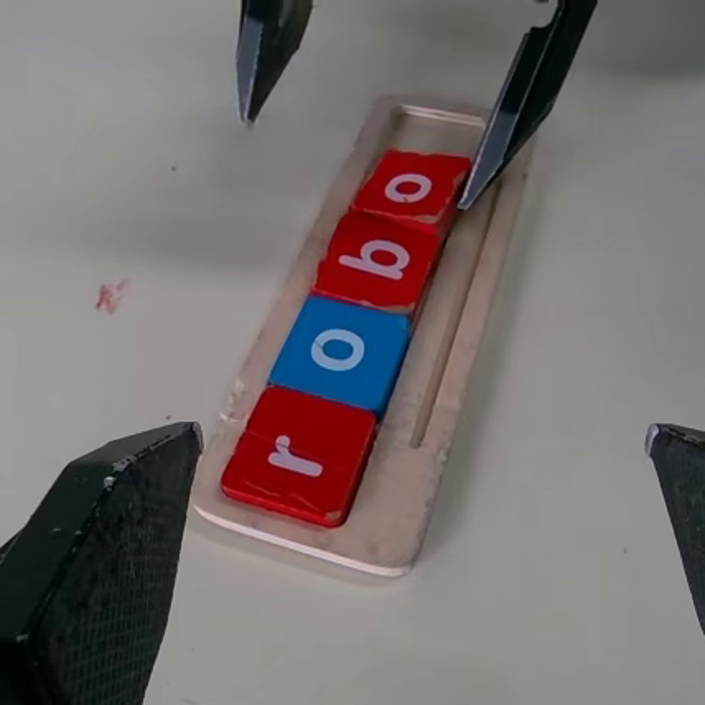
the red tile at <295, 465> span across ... 1.2 inches
